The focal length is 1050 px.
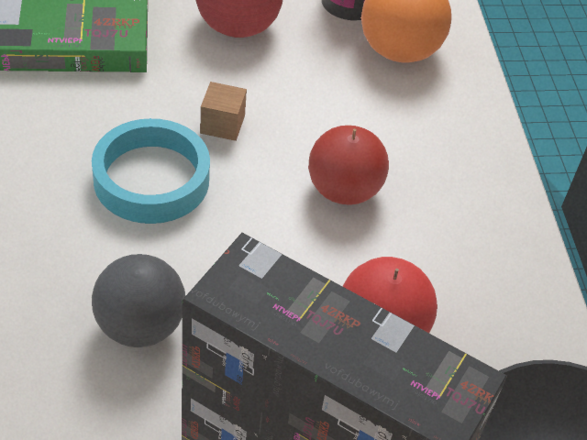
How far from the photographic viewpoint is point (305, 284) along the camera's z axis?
22.23 inches

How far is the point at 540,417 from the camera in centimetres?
75.0

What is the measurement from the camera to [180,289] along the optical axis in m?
0.747

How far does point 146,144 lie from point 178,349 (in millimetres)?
207

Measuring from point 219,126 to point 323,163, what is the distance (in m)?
0.114

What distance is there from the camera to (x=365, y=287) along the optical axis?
0.746m

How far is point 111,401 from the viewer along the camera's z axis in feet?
2.430

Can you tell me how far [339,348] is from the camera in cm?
54.0

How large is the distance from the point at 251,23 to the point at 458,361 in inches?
19.92

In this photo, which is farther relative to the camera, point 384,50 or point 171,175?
point 384,50

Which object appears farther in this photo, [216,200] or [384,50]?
[384,50]

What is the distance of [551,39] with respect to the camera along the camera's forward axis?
2.076m

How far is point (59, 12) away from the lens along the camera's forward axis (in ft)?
3.164

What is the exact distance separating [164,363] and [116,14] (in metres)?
0.364

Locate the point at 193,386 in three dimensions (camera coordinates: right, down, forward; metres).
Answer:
(-0.057, 0.096, 0.610)

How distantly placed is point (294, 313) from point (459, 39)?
0.550 metres

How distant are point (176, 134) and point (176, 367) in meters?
0.215

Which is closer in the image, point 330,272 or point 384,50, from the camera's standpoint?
point 330,272

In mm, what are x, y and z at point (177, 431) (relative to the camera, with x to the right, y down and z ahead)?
(-80, 146, 730)

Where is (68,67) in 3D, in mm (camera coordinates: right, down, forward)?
(-202, -137, 947)

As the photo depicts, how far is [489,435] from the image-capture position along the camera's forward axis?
73.3cm
